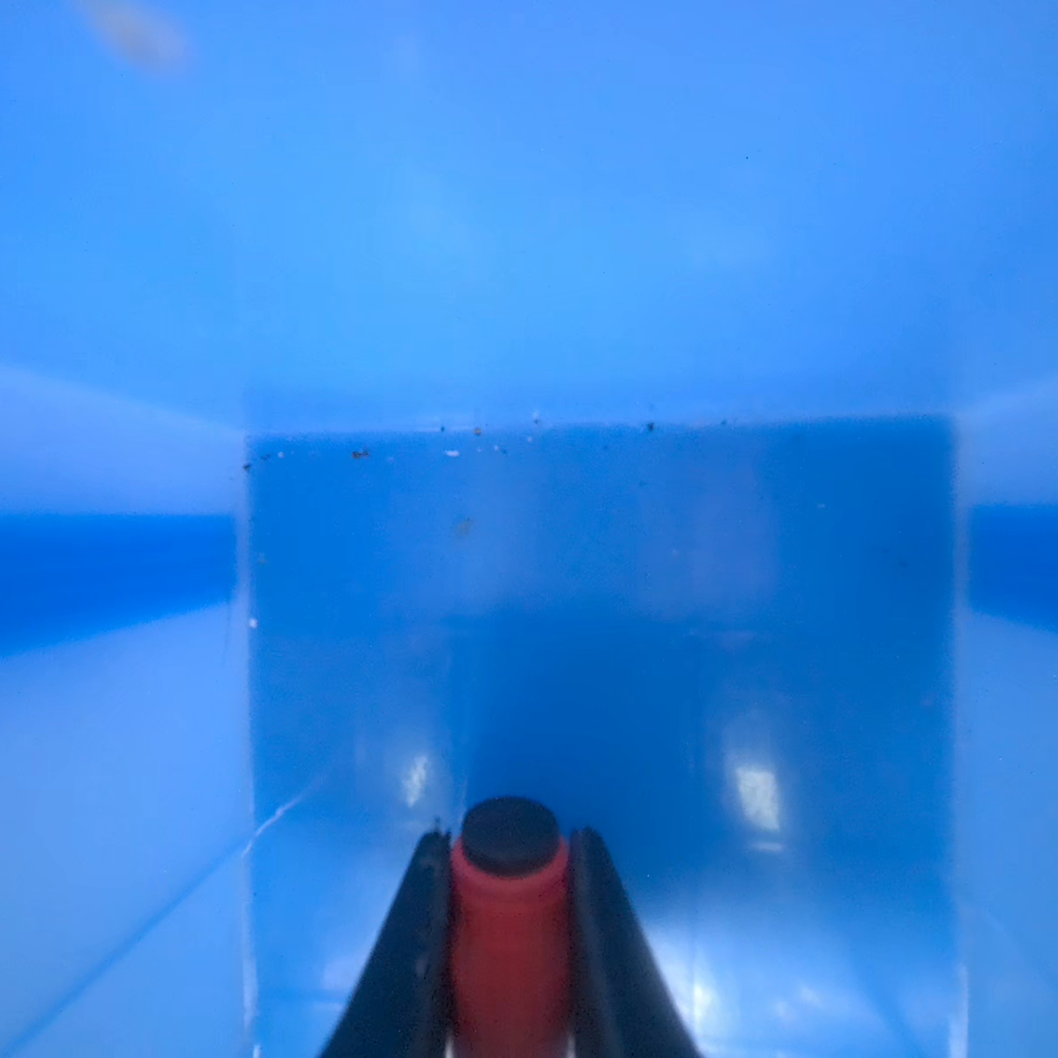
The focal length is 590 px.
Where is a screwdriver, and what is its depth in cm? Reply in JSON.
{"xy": [507, 924], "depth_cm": 7.3}
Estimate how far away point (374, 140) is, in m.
0.045
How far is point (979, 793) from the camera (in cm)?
9.5
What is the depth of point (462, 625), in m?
0.107
